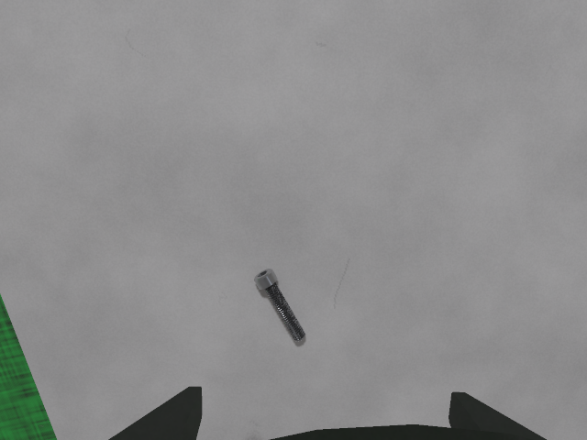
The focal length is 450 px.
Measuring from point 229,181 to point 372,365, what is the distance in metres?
0.11

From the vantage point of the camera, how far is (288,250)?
0.20 meters

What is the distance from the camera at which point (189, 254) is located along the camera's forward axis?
0.20 metres

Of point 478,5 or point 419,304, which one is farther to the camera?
point 419,304

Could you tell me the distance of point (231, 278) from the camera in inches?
7.86

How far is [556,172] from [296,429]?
0.17 metres

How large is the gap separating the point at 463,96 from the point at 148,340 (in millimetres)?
174

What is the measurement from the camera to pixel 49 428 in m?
0.22

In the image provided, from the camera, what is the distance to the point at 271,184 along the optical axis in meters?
0.19

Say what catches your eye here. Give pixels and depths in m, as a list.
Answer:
- bolt [280, 302]: 0.195 m

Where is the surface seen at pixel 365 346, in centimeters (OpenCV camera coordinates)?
(3.4, 5.9, 20.9)

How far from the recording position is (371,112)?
0.18 metres

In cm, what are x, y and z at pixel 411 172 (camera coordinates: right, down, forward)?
(5.0, -2.0, 19.1)

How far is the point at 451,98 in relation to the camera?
0.18 metres

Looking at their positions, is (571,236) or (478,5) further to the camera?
(571,236)

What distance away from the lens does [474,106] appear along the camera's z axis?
0.607 ft

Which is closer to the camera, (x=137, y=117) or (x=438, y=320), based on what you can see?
(x=137, y=117)

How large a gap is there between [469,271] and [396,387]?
65 mm
